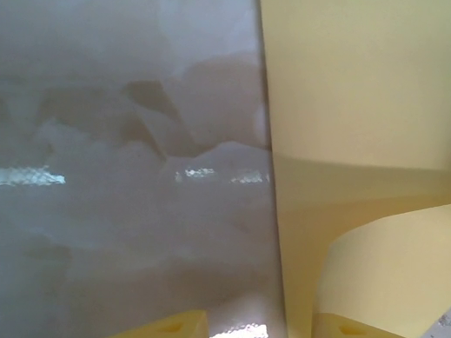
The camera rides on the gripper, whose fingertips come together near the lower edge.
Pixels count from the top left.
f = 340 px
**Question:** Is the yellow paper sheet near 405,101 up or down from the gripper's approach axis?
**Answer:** up

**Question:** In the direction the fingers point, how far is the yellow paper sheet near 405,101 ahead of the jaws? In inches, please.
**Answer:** 2.2 in

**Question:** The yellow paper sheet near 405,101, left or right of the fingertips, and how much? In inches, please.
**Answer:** 2.0 in to the right

